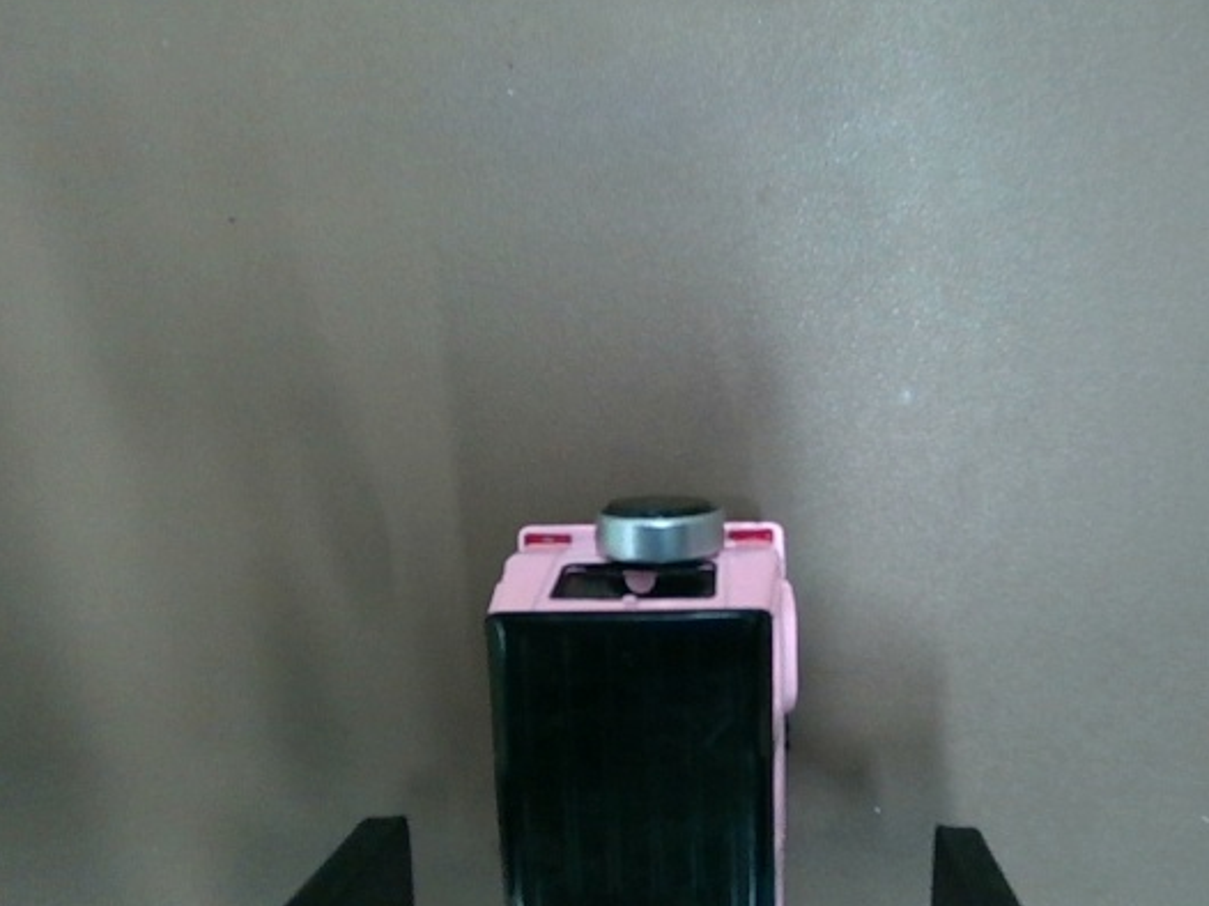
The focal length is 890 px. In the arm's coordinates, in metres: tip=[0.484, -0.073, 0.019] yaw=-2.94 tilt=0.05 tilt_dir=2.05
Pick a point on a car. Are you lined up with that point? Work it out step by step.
Car: at (640, 819)
Spot straight below the gripper: (680, 847)
Gap right in the image: about -0.004 m
Gap up in the image: about 0.019 m
Image right, in the arm's axes = (cos(yaw), sin(yaw)) = (cos(-2.94), sin(-2.94)) = (-0.980, -0.200)
Image up, in the arm's axes = (-sin(yaw), cos(yaw)) = (0.200, -0.980)
Move = gap right * image right + gap up * image up = -0.004 * (-0.980, -0.200) + 0.019 * (0.200, -0.980) = (0.008, -0.018) m
Target = tip + move = (0.484, -0.073) + (0.008, -0.018) = (0.492, -0.091) m
Distance to move = sqrt(0.008^2 + (-0.018)^2) = 0.01970 m
Lined up (within 0.02 m)? 0.01970 < 0.02, so yes
